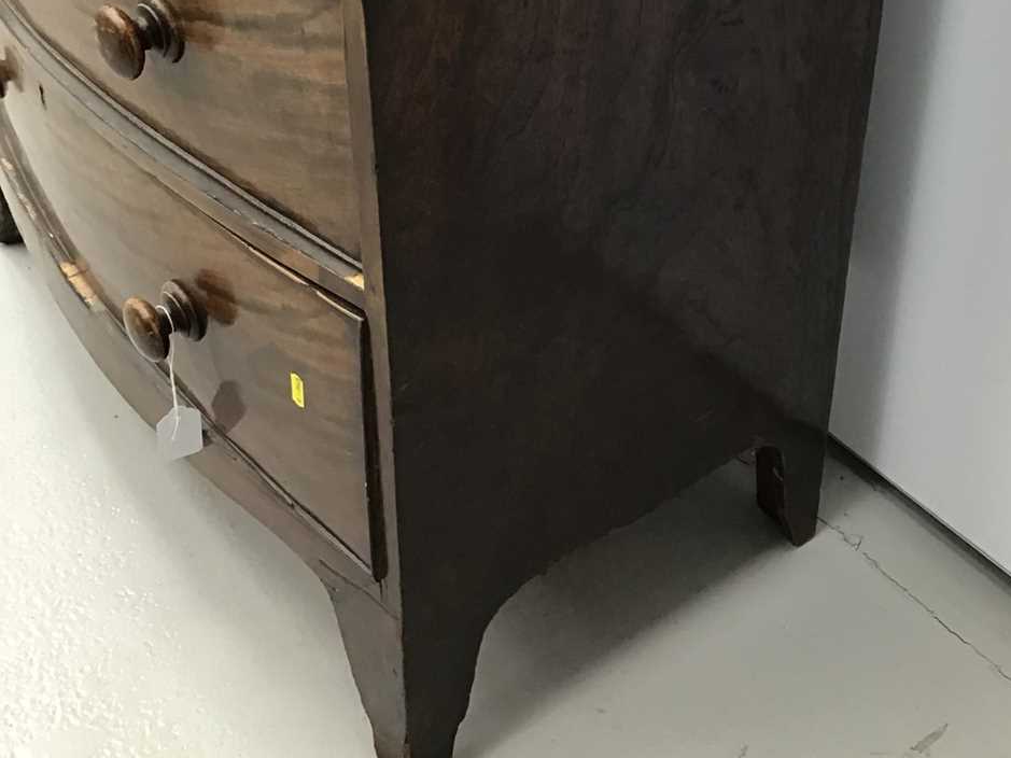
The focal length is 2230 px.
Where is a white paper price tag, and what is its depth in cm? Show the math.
Location: (178, 424)
Opposite edges: (170, 340), (180, 457)
Span in the image = √((180 − 170)² + (457 − 340)²) = 117 px
True span ≈ 7.7 cm
Depth = focal length × true span ÷ span in the image = 2230 × 7.7 ÷ 117 = 146.8 cm
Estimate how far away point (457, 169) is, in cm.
125.9
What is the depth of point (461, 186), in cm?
126.7
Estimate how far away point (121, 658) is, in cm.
155.8
